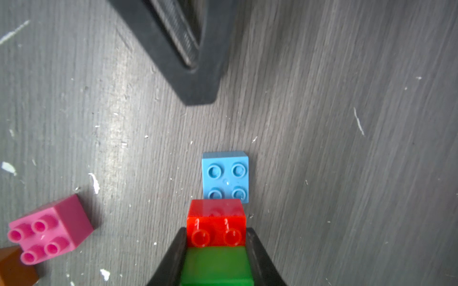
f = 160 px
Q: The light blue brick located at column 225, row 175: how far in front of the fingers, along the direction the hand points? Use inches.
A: 1.0 inches
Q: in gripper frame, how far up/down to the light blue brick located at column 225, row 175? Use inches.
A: 0.9 inches up
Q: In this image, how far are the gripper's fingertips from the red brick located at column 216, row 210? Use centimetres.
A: 1.8 centimetres
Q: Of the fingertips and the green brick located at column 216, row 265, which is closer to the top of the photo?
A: the fingertips
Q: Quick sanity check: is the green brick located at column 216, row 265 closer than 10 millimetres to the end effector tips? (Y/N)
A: N
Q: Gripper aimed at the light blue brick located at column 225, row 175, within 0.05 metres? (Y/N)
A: Y
